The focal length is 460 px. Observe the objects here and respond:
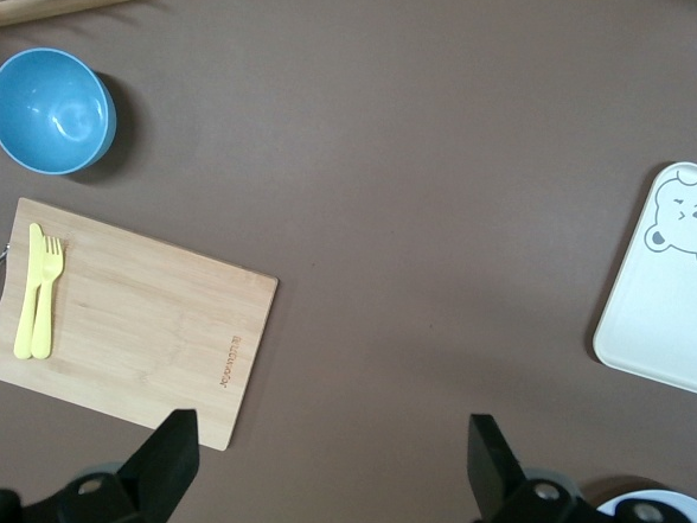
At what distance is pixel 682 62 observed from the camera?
1.741 feet

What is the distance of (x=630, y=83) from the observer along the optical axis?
0.54 m

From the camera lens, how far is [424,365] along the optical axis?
23.06 inches

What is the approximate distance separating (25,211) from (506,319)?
0.61 metres

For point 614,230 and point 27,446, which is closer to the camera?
point 614,230

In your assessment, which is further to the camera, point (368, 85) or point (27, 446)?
point (27, 446)

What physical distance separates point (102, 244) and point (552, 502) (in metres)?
0.59

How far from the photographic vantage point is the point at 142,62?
0.56m

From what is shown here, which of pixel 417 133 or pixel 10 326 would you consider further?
pixel 10 326

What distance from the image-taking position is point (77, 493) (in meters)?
0.10

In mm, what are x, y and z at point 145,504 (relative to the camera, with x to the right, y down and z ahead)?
(-51, 61, 116)

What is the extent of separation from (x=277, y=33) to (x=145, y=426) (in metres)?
0.52

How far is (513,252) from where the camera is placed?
56.5 cm

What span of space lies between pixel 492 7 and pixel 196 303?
0.50 meters

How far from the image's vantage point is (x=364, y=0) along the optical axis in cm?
53.7

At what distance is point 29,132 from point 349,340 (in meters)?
0.45

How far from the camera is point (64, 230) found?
22.49 inches

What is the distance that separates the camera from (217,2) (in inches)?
21.45

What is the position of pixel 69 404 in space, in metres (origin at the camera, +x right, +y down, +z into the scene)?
(-0.366, 0.188, 0.608)

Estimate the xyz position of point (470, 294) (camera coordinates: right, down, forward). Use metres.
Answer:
(0.153, 0.042, 0.573)

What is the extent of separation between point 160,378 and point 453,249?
405 mm
